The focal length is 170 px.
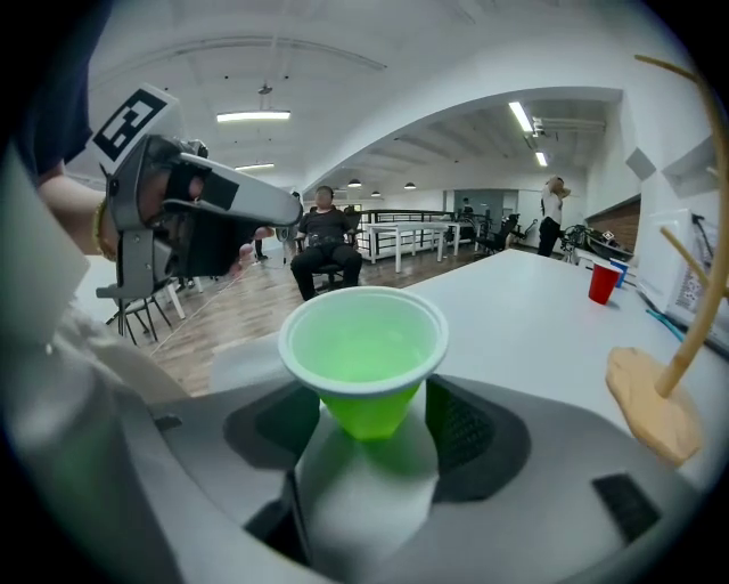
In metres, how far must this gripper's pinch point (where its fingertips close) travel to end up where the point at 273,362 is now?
0.10

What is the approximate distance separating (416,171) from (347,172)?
2.12m

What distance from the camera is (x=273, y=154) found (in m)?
3.95

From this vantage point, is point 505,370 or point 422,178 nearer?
point 505,370

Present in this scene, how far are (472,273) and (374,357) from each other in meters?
0.36

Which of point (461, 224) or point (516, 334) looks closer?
point (516, 334)

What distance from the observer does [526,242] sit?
4.09m

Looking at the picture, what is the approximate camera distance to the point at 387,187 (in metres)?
4.93

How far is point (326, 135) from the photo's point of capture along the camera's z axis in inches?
123.66

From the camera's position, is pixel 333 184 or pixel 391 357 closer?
pixel 391 357

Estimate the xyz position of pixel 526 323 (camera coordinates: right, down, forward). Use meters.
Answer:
(0.203, 0.046, 0.178)

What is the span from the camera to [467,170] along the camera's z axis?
429.6 cm

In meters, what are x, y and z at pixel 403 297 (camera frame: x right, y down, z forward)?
(0.017, 0.005, 0.090)

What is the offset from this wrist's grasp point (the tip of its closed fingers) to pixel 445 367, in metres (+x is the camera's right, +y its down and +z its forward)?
(0.072, 0.018, 0.031)

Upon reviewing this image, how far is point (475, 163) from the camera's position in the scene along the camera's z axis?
4143mm

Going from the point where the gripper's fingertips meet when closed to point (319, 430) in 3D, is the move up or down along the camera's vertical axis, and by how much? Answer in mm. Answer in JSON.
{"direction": "down", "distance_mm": 42}

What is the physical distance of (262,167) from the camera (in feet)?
13.08

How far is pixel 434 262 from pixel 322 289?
6.975 feet

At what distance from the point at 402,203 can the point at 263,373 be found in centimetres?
563.5

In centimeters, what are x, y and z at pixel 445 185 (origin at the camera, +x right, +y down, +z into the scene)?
(233.9, -324.5, 473.5)

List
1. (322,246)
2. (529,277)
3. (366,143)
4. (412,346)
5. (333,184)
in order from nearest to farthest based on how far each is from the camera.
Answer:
1. (412,346)
2. (529,277)
3. (322,246)
4. (366,143)
5. (333,184)

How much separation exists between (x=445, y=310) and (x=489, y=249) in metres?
3.93

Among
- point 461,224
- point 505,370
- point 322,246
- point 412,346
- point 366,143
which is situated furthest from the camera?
point 461,224

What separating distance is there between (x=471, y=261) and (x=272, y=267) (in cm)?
400.9

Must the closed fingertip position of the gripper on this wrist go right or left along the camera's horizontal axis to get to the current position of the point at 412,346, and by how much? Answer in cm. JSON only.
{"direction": "right", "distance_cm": 2.9}

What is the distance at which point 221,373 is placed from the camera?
0.410 ft

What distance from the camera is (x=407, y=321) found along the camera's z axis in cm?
8.9
